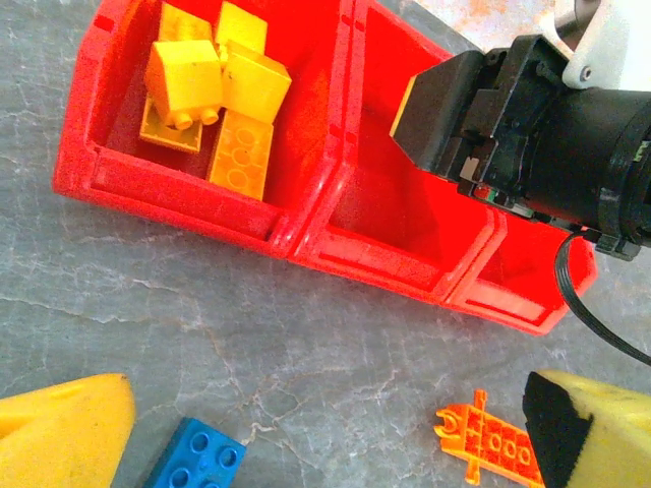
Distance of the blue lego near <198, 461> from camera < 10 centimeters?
nope
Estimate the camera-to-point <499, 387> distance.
about 32.9 centimeters
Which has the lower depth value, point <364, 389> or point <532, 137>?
point <532, 137>
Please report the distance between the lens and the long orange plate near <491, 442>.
about 27.7 centimeters
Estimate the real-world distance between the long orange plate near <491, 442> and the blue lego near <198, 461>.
about 20.2 centimeters
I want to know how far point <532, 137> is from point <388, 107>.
about 18.7 centimeters
